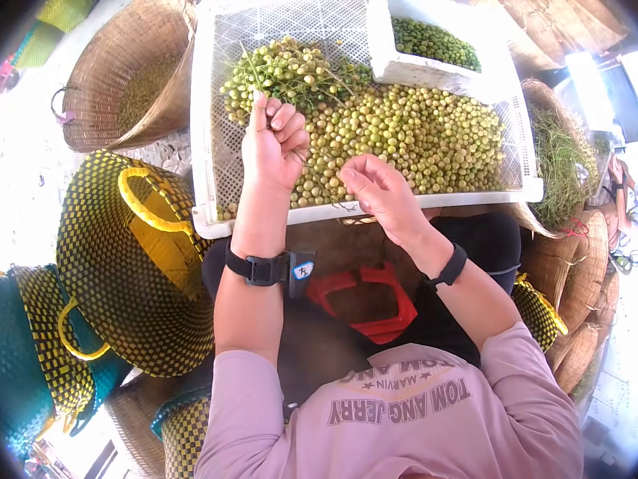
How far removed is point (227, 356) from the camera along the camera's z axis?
279mm

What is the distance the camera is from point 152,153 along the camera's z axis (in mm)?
875

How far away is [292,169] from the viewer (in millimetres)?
278

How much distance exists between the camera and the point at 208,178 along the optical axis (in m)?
0.425

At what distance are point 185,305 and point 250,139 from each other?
0.882 m

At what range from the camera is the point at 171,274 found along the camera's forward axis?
88.7 cm

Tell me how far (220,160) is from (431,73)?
44.8cm

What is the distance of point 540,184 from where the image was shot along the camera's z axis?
438mm

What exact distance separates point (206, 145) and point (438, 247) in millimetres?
434

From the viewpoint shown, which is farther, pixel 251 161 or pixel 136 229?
pixel 136 229

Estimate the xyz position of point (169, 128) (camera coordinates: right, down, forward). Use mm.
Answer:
(-479, -357, 616)

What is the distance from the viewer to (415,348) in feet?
1.206

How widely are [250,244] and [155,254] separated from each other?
0.861 m

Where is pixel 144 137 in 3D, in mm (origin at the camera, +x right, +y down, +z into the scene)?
(-507, -299, 530)

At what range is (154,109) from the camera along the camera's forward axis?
431 millimetres

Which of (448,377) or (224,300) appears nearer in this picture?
(448,377)

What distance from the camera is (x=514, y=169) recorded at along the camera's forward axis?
18.93 inches

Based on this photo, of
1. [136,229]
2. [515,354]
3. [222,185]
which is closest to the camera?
[515,354]

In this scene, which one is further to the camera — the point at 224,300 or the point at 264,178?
the point at 224,300

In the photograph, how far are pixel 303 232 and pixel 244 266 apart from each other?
63.6cm

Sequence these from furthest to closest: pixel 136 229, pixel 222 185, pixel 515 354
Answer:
pixel 136 229 > pixel 222 185 > pixel 515 354

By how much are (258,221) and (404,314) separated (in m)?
0.513

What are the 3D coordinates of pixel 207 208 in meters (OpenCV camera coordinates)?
(-0.203, -0.059, 0.413)
